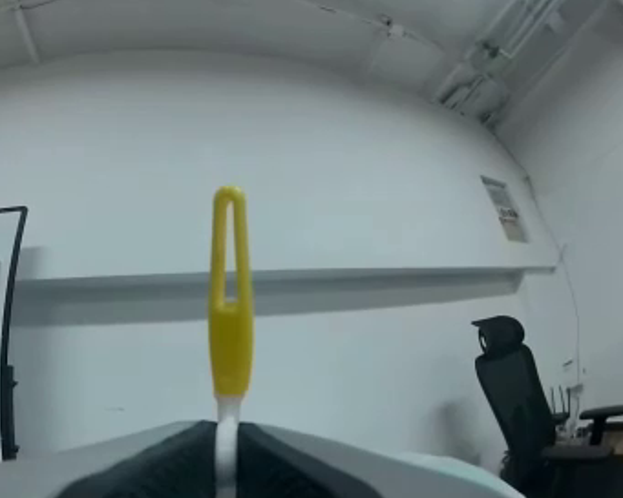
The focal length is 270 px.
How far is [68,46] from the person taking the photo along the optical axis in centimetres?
115.6

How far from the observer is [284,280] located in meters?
1.301

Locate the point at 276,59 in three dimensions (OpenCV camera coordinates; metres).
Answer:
(-0.179, -1.394, 1.857)

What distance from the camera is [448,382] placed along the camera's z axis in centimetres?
148.5

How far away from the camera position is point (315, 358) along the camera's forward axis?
47.69 inches

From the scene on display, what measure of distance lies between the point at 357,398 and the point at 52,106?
221.7cm

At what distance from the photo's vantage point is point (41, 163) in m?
0.869

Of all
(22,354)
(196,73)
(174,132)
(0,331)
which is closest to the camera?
(0,331)

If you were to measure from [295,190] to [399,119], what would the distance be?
1262 mm

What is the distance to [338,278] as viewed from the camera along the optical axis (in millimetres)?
1409

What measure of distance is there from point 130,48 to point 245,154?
1220mm

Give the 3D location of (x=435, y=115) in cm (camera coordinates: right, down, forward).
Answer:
(113.5, -117.0, 240.8)

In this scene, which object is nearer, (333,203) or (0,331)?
(0,331)

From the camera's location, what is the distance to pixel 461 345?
163.4 centimetres

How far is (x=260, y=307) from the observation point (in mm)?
1202

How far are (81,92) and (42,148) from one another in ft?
1.538

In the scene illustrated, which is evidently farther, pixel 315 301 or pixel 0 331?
pixel 315 301
